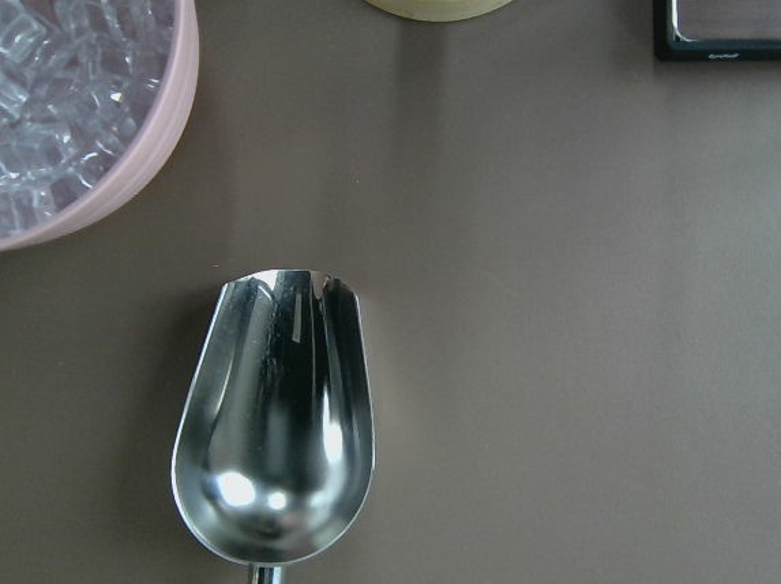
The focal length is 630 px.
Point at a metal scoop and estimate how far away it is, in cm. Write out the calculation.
Location: (274, 456)
Endpoints: (177, 435), (369, 483)
Size in pixels = √((369 − 177)² + (483 − 435)²) = 198 px
Physical size ≈ 9.7 cm
Depth = focal length × physical size / size in pixels = 630 × 9.7 / 198 = 30.9 cm
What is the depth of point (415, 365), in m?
0.347
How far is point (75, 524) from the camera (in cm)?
34.3
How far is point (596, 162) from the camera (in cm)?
34.8
